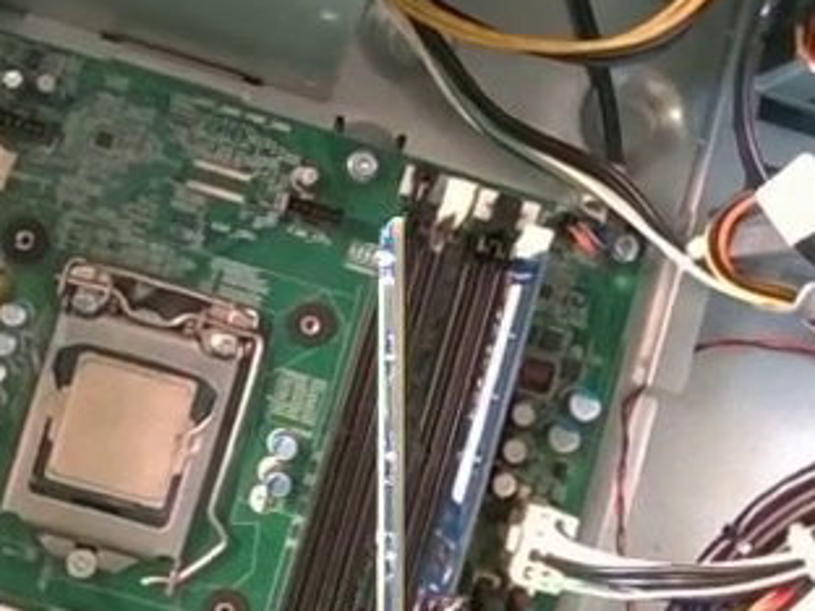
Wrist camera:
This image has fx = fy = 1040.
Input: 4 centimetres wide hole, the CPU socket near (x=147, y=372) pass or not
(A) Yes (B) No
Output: B
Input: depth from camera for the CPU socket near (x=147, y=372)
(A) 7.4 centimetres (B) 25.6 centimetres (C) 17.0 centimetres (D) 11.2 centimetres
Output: B
